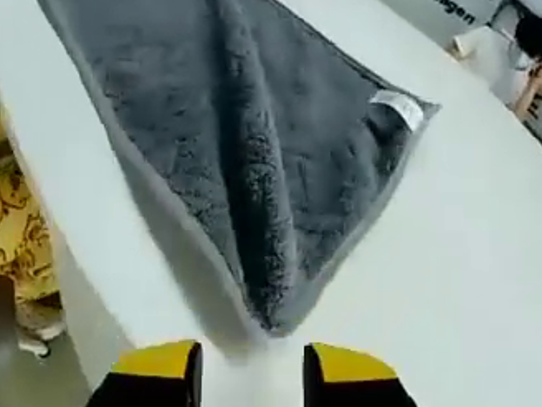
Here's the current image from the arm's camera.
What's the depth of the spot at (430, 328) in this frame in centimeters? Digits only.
18.6
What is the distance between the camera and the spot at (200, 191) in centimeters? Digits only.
17.1
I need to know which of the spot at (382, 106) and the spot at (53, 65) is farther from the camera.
spot at (382, 106)
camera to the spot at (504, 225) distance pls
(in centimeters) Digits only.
32.8
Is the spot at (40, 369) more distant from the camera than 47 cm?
yes
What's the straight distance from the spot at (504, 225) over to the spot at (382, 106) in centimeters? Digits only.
19.9
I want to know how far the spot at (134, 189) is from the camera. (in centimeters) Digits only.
16.0
